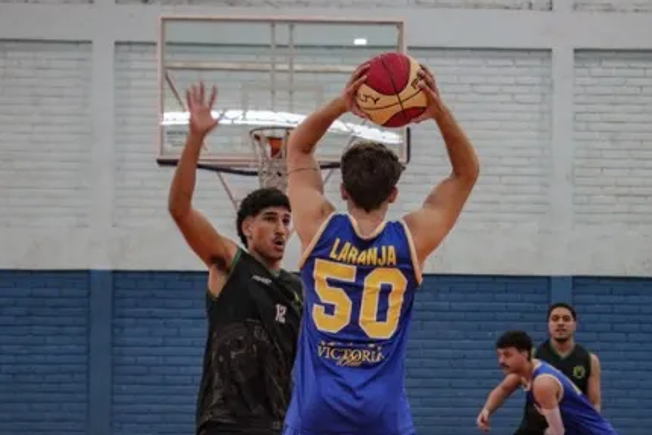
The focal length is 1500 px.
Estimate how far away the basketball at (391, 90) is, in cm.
561.3
